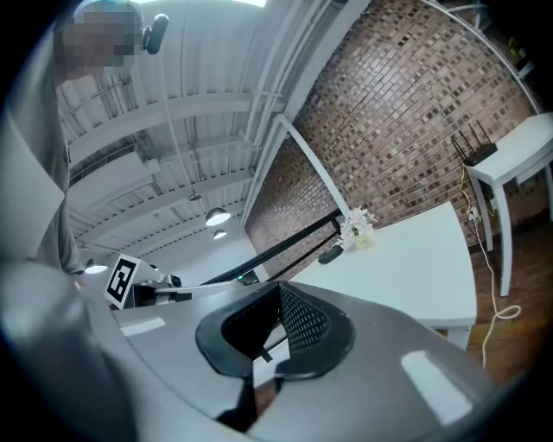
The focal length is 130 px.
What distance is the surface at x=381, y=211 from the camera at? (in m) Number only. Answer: 1.163
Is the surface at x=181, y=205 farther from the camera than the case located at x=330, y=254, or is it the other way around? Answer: surface at x=181, y=205
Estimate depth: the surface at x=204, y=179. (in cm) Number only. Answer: 271.2
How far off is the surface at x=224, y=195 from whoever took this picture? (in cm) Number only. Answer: 387.1
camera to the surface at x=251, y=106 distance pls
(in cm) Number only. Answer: 136.2
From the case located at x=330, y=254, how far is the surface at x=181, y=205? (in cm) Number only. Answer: 379.9
